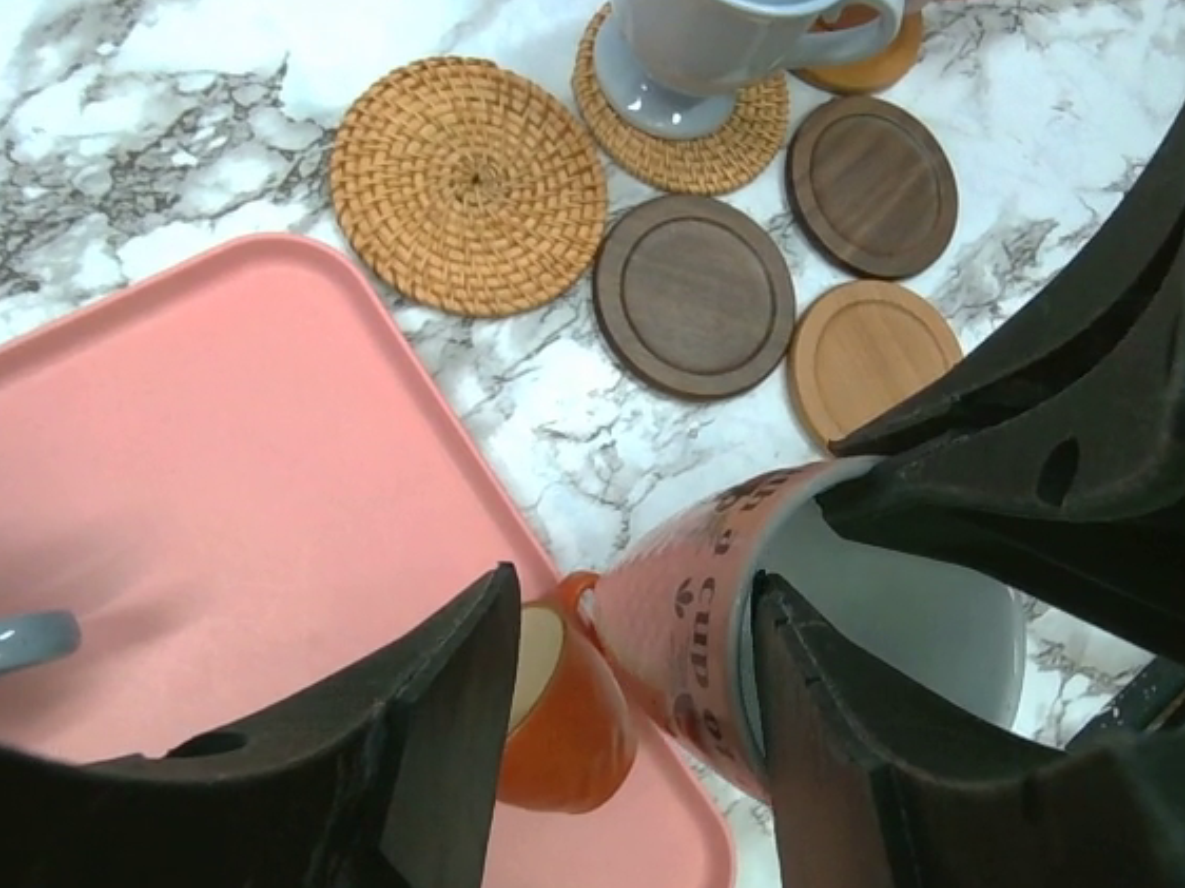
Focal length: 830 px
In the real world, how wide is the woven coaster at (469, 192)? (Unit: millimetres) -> Roughly 107 millimetres.
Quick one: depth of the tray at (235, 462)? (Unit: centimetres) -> Roughly 28.8 centimetres.
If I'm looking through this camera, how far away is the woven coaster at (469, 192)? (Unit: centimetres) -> Roughly 32.4 centimetres.
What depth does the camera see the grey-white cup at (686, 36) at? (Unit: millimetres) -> Roughly 284 millimetres.
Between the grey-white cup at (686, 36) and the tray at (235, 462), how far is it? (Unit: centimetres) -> Roughly 21.6 centimetres.
